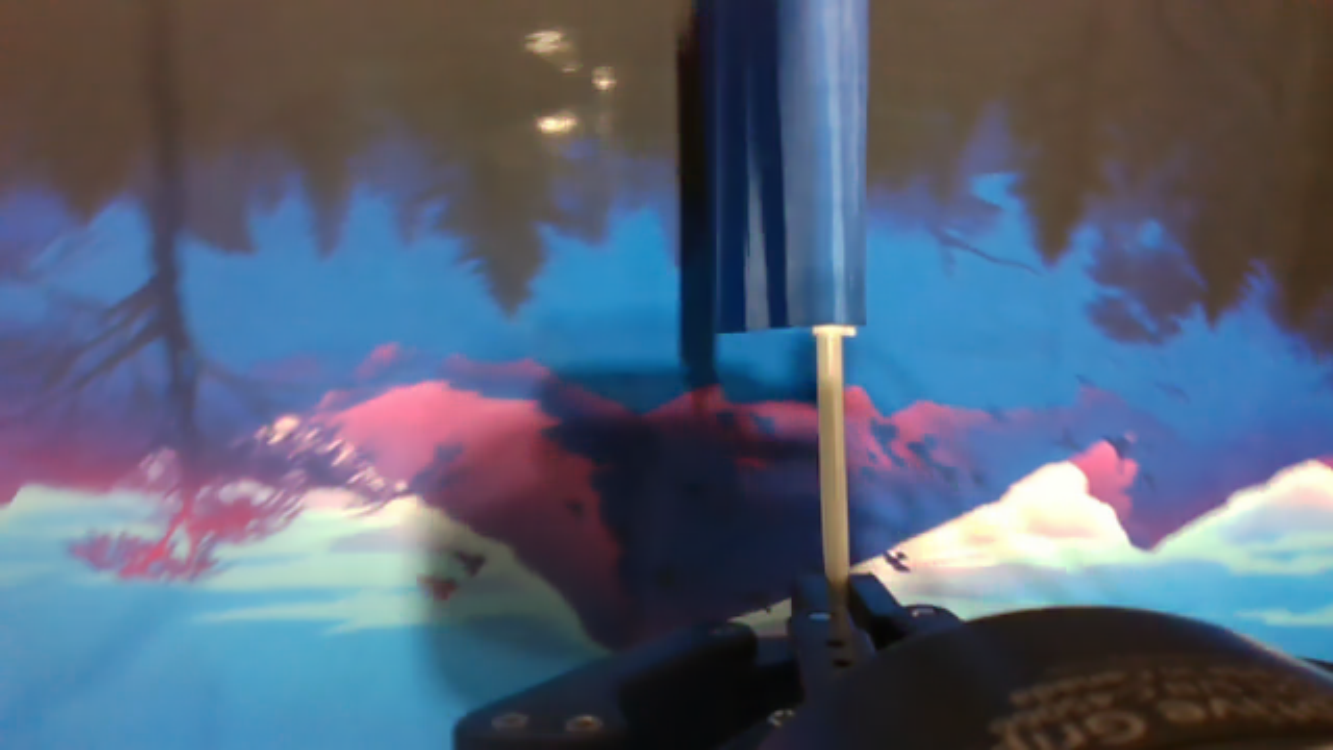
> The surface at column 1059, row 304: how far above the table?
about 0.000 metres
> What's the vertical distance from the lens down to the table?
about 0.466 metres
